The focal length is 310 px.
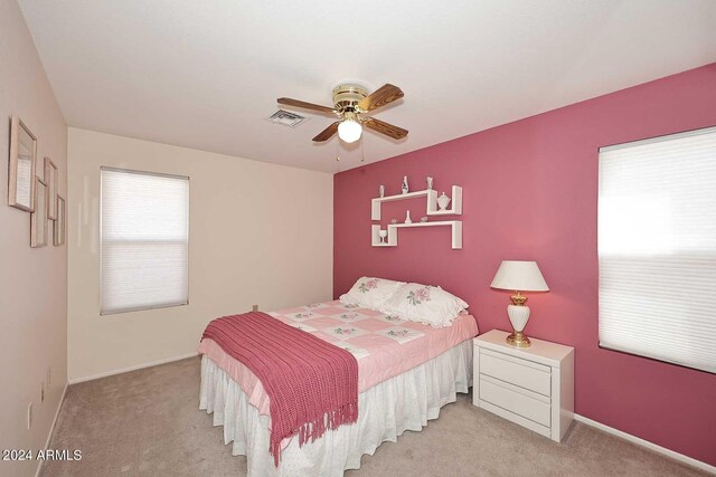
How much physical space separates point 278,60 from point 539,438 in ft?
10.5

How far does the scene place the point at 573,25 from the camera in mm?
1594

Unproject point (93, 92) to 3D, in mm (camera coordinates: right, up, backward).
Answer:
(-2027, 1123, -2348)

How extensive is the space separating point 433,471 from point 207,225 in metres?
3.48

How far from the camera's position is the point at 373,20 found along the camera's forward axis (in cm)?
157

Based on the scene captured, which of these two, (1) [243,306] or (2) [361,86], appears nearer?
(2) [361,86]

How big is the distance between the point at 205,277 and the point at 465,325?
123 inches

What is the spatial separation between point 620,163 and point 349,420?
2.68m

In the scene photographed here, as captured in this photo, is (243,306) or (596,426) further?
(243,306)

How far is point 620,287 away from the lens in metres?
2.30

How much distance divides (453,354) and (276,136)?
9.29 feet

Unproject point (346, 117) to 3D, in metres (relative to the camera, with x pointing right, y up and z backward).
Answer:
(-0.08, 0.84, -2.13)

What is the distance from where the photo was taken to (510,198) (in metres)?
2.92

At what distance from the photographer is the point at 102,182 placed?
3.23 meters

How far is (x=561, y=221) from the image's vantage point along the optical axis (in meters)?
2.59

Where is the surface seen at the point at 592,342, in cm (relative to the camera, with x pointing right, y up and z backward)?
(185, -82, -242)

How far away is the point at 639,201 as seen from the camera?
221 centimetres

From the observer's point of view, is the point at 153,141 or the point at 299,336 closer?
the point at 299,336

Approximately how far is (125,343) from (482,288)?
3.89 metres

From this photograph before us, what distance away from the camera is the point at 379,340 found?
7.79 feet

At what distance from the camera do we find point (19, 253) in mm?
1589

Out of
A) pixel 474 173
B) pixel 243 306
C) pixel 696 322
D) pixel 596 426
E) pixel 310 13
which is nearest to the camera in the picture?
pixel 310 13

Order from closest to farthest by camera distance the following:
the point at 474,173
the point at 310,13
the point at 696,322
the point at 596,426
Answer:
the point at 310,13 → the point at 696,322 → the point at 596,426 → the point at 474,173
